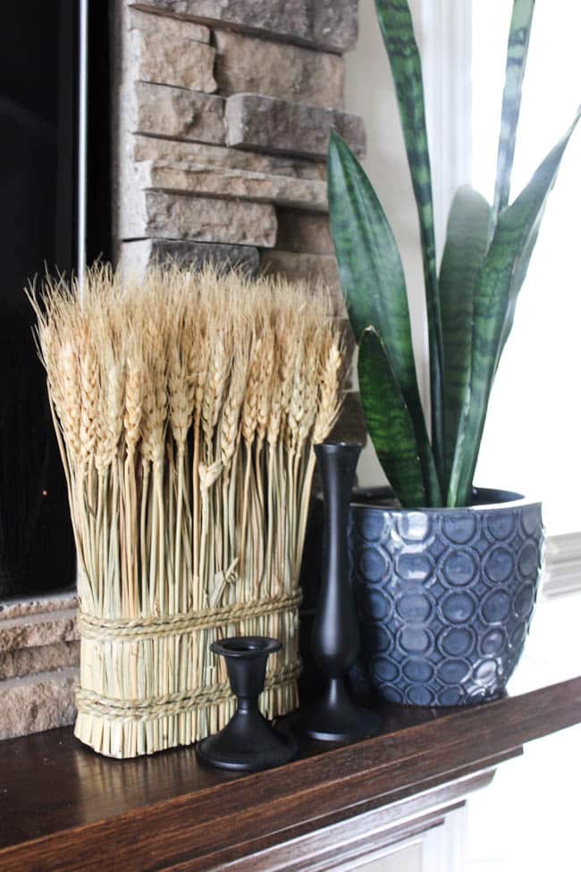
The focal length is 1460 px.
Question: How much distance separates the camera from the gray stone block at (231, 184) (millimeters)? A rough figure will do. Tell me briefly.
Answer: 1194 mm.

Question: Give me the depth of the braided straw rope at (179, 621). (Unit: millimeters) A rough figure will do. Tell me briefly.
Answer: Around 1055 mm.

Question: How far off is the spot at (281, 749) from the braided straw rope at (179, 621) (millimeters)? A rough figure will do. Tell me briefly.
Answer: Approximately 117 mm.

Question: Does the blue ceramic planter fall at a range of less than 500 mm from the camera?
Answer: No

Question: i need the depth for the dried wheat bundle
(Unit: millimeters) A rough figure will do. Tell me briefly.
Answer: Estimated at 1061 mm.

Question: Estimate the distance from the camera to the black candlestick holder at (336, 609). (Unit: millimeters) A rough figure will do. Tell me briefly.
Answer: Estimated at 1100 mm.

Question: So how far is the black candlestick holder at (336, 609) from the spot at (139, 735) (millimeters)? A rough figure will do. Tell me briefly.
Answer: 174 mm or so.

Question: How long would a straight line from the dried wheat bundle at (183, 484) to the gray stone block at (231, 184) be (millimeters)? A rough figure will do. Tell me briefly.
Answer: 277 mm

